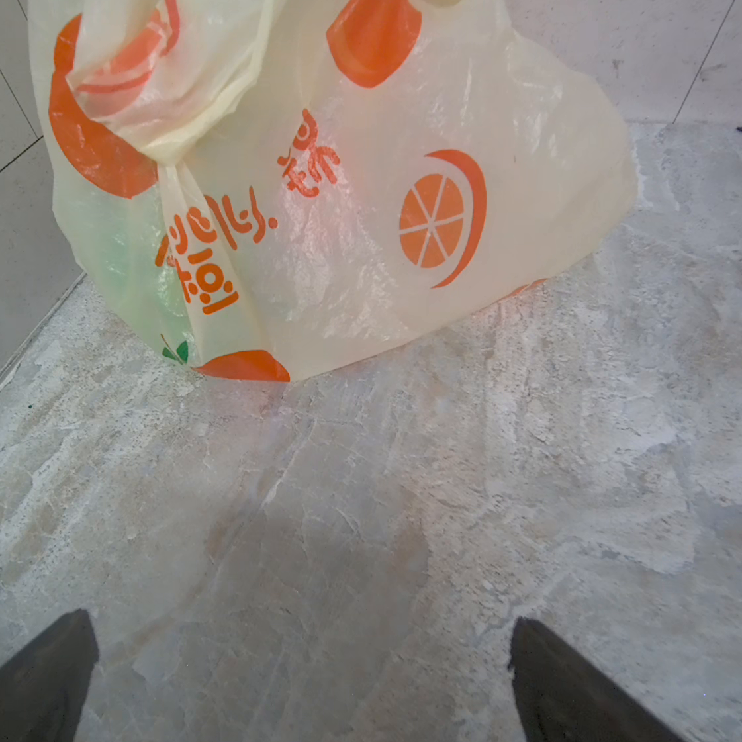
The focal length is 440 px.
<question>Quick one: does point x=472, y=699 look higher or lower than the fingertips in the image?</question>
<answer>In the image, point x=472, y=699 appears lower than the fingertips.</answer>
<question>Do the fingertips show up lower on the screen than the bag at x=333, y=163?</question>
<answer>Yes.</answer>
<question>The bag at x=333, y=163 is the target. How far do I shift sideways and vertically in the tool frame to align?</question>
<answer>The gripper should go 0.4 inches to the right and 3.0 inches up.</answer>
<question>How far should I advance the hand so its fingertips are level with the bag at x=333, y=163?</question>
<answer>The bag at x=333, y=163: 4.5 inches.</answer>
